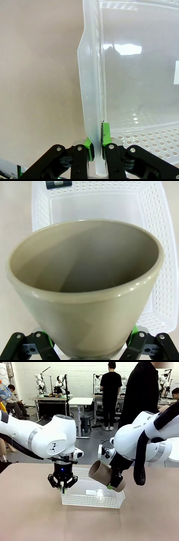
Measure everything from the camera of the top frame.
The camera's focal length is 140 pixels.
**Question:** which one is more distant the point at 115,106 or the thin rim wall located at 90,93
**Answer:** The farther one is the point at 115,106.

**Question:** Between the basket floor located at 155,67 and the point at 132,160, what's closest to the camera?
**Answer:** That would be the point at 132,160.

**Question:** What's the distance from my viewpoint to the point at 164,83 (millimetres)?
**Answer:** 200 millimetres, roughly.

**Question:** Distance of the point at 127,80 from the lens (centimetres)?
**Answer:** 20.3 centimetres from the camera.

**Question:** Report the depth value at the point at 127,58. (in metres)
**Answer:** The point at 127,58 sits about 0.192 metres away.

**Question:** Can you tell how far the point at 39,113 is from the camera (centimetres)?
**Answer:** Maybe 24.3 centimetres.

